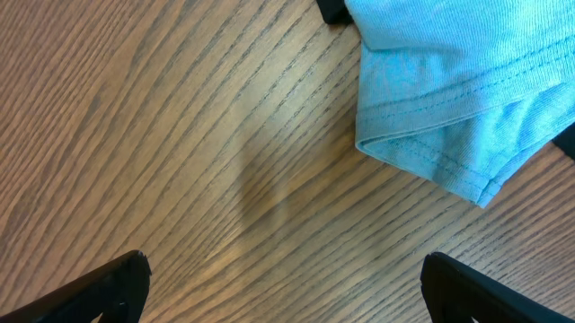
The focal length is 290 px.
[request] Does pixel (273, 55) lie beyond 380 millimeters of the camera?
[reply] no
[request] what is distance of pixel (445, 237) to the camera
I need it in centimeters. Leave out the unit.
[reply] 15.8
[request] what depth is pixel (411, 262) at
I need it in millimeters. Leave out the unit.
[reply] 164
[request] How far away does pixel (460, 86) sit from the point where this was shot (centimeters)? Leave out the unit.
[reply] 13.1
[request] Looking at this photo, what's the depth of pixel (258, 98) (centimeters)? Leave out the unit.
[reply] 16.0
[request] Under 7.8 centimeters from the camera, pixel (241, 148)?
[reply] no
